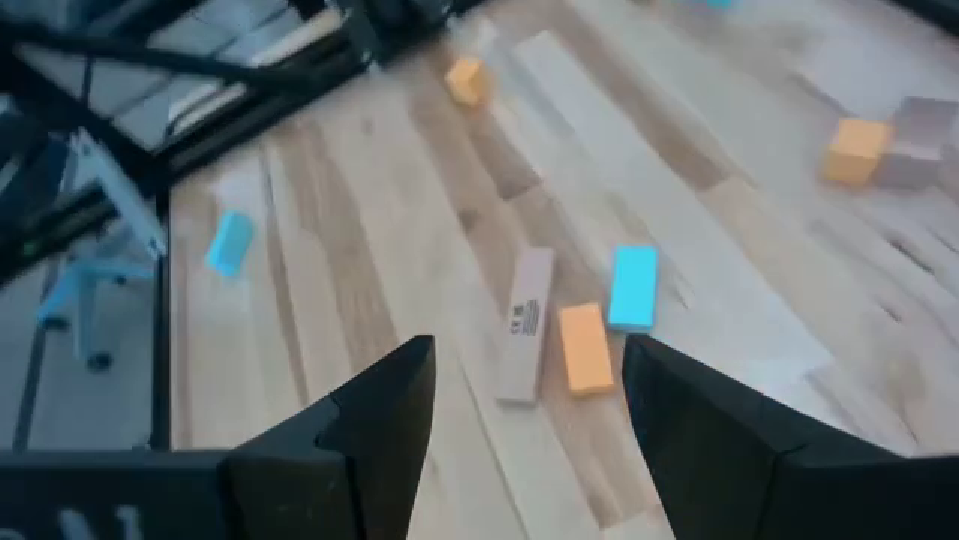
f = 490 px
If every pixel's x is replaced by image width minus x, does the orange block at (x=863, y=137) then sit to the left or right of the cyan block at (x=637, y=260)?
A. left
B. right
A
Suppose the picture is shown in a mirror. Does the orange block at (x=863, y=137) then appear on the left?
A. no
B. yes
B
Scanning the photo bottom row first and moving up, which gets encountered earlier, the orange block at (x=863, y=137) or the cyan block at (x=637, y=260)?
A. the cyan block
B. the orange block
A
